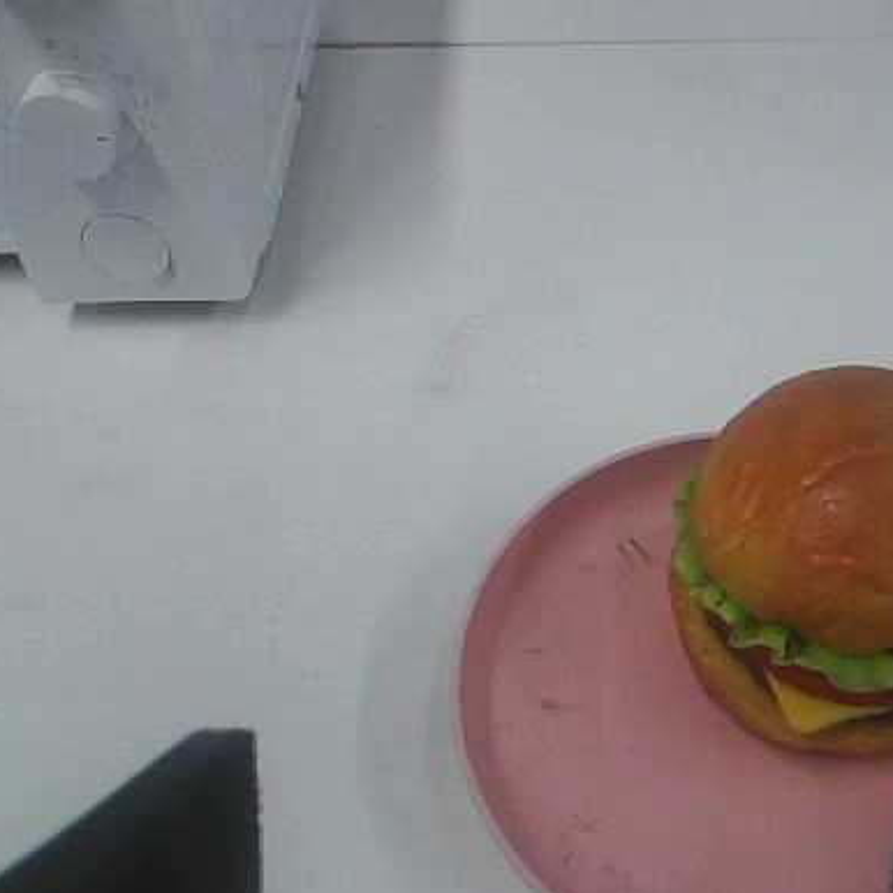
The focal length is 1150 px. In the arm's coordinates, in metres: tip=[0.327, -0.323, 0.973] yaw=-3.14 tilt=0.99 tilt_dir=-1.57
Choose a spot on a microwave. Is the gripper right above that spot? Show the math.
Microwave: at (102, 139)
Going straight down, the gripper lands: below the picture
Offset right in the picture ≈ -0.170 m
Offset up in the picture ≈ 0.321 m
Picture right, in the arm's axes = (cos(yaw), sin(yaw)) = (cos(-3.14), sin(-3.14)) = (-1.000, -0.002)
Picture up, in the arm's axes = (-sin(yaw), cos(yaw)) = (0.002, -1.000)
Move = offset right × picture right + offset up × picture up = -0.170 × (-1.000, -0.002) + 0.321 × (0.002, -1.000) = (0.171, -0.321) m
New position = tip + move = (0.327, -0.323) + (0.171, -0.321) = (0.498, -0.644) m
Length of the move = √(0.171² + (-0.321)²) = 0.364 m
Lined up (within 0.02 m)? 0.364 ≥ 0.02, so no
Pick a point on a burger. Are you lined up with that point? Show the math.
Burger: at (859, 565)
Going straight down, the gripper lands: below the picture
Offset right in the picture ≈ 0.084 m
Offset up in the picture ≈ 0.132 m
Picture right, in the arm's axes = (cos(yaw), sin(yaw)) = (cos(-3.14), sin(-3.14)) = (-1.000, -0.002)
Picture up, in the arm's axes = (-sin(yaw), cos(yaw)) = (0.002, -1.000)
Move = offset right × picture right + offset up × picture up = 0.084 × (-1.000, -0.002) + 0.132 × (0.002, -1.000) = (-0.084, -0.132) m
New position = tip + move = (0.327, -0.323) + (-0.084, -0.132) = (0.243, -0.455) m
Length of the move = √((-0.084)² + (-0.132)²) = 0.156 m
Lined up (within 0.02 m)? 0.156 ≥ 0.02, so no
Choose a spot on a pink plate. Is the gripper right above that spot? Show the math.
Pink plate: at (725, 857)
Going straight down, the gripper lands: below the picture
Offset right in the picture ≈ 0.051 m
Offset up in the picture ≈ 0.078 m
Picture right, in the arm's axes = (cos(yaw), sin(yaw)) = (cos(-3.14), sin(-3.14)) = (-1.000, -0.002)
Picture up, in the arm's axes = (-sin(yaw), cos(yaw)) = (0.002, -1.000)
Move = offset right × picture right + offset up × picture up = 0.051 × (-1.000, -0.002) + 0.078 × (0.002, -1.000) = (-0.051, -0.078) m
New position = tip + move = (0.327, -0.323) + (-0.051, -0.078) = (0.276, -0.401) m
Length of the move = √((-0.051)² + (-0.078)²) = 0.093 m
Lined up (within 0.02 m)? 0.093 ≥ 0.02, so no
